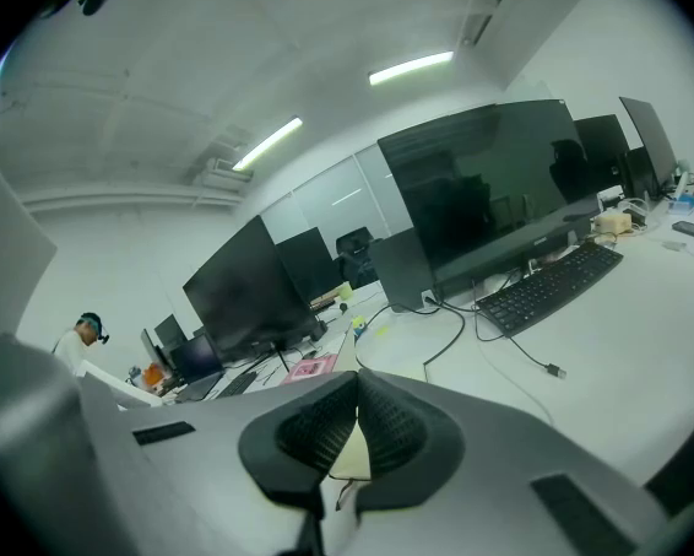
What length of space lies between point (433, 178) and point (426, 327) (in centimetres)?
38.2

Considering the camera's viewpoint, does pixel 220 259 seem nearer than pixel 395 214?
Yes

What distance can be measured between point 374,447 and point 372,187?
3.297 meters

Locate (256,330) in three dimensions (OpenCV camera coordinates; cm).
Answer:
(-33.9, 19.8, 65.6)

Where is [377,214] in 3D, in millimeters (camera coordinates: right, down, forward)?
(499, -1072, 3019)

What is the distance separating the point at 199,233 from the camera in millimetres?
2879

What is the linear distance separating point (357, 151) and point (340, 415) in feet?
11.632

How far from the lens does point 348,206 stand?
3104mm

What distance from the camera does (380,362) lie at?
16.91 inches

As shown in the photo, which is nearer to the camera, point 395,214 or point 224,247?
point 224,247

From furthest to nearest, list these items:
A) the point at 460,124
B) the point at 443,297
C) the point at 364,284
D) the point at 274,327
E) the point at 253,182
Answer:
the point at 253,182
the point at 364,284
the point at 274,327
the point at 443,297
the point at 460,124

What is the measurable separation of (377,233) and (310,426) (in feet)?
10.417

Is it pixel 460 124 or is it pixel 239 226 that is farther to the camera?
pixel 239 226

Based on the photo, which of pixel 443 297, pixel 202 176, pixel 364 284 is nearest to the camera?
pixel 443 297

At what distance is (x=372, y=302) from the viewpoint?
0.909 meters

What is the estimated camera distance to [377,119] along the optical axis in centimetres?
260.4

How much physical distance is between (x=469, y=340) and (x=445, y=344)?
5.3 centimetres

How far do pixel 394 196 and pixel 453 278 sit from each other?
283.8 centimetres

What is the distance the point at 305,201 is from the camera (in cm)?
327.3

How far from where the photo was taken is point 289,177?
323.6cm

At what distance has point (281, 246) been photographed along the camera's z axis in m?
1.074

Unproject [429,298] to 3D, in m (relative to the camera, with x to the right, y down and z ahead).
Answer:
(0.255, 0.065, 0.545)

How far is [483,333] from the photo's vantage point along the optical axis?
1.128ft
